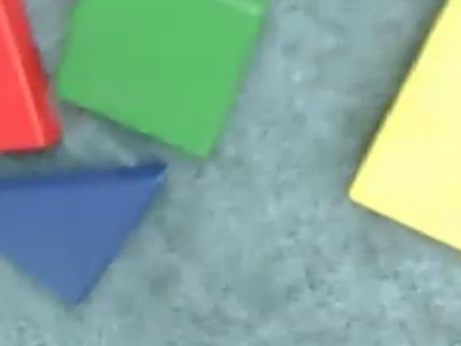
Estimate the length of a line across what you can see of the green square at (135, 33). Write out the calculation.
Physical span ≈ 3.6 cm
Opposite edges: (75, 8), (241, 78)
Apparent span = √((241 - 75)² + (78 - 8)²) = 180 px
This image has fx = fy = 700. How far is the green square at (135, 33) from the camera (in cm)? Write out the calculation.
Depth = focal length · physical span / apparent span = 700 · 3.6 / 180 = 14.0 cm
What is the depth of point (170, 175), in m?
0.17
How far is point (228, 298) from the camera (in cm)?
17.9
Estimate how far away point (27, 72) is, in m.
0.15
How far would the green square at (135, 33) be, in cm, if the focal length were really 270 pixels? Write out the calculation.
Depth = focal length · physical span / apparent span = 270 · 3.6 / 180 = 5.4 cm
